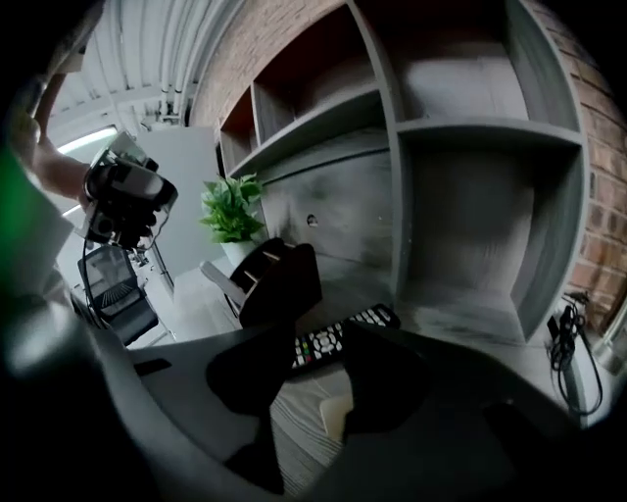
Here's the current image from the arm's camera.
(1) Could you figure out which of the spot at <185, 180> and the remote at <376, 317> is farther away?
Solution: That would be the spot at <185, 180>.
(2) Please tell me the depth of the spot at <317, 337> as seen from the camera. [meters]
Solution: Roughly 0.189 m from the viewpoint.
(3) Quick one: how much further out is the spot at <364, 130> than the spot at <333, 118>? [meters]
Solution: The gap is 0.045 m.
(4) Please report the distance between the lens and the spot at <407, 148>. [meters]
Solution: The depth is 0.185 m.
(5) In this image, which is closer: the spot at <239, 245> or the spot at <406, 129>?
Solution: The spot at <406, 129> is nearer the lens.
